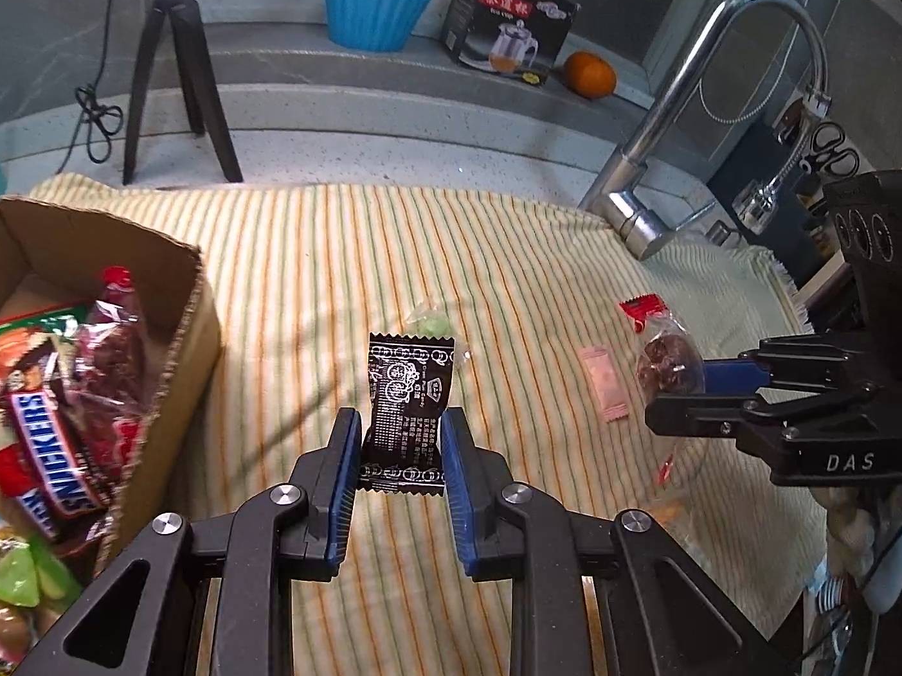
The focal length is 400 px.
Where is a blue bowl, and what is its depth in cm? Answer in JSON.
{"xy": [374, 15], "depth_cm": 29.0}
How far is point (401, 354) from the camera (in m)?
0.128
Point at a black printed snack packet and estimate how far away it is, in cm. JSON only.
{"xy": [409, 369], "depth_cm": 12.6}
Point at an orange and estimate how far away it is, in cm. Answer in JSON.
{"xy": [588, 73], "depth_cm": 38.2}
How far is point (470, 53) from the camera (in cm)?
34.1
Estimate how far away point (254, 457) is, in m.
0.159
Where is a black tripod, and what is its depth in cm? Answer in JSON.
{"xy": [206, 96], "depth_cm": 23.4}
